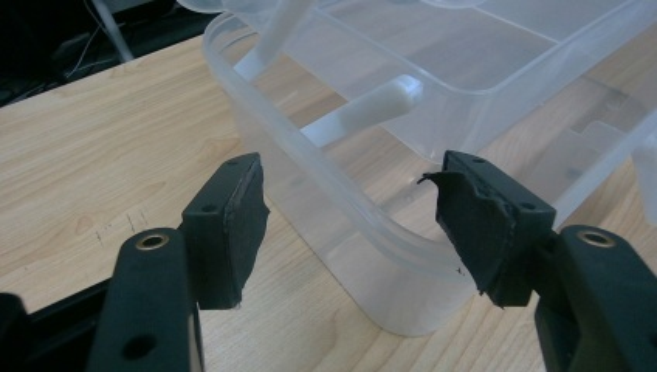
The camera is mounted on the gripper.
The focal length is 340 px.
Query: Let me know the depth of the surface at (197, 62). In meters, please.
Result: 0.351 m from the camera.
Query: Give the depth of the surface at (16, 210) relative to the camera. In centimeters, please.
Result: Its depth is about 23.8 cm.
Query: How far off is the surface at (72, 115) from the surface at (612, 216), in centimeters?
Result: That's roughly 43.8 cm.
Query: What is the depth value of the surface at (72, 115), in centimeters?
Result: The depth is 30.2 cm.
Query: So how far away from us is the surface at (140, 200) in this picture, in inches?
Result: I'd say 9.5 in.
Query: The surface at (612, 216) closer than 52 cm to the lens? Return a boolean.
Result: true
